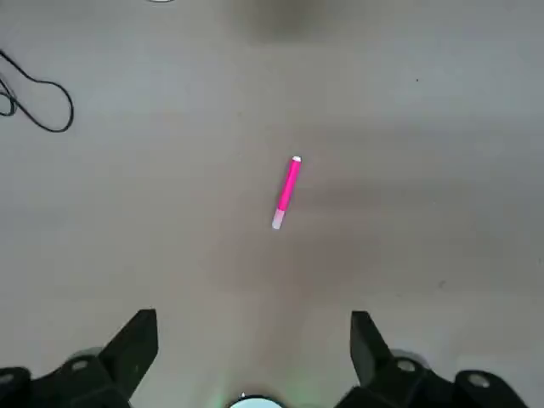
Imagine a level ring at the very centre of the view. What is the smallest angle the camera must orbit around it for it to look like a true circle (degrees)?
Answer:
16
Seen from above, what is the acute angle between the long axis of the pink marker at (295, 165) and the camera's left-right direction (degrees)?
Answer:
73
